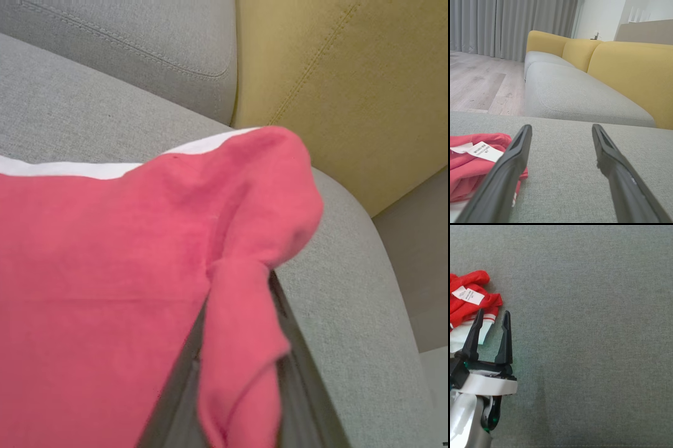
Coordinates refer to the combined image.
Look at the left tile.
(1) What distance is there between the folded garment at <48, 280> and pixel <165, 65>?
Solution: 35 cm
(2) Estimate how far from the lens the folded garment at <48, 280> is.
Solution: 14 cm
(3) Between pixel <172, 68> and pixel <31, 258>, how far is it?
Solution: 34 cm
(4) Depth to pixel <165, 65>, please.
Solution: 41 cm
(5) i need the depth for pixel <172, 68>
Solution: 41 cm
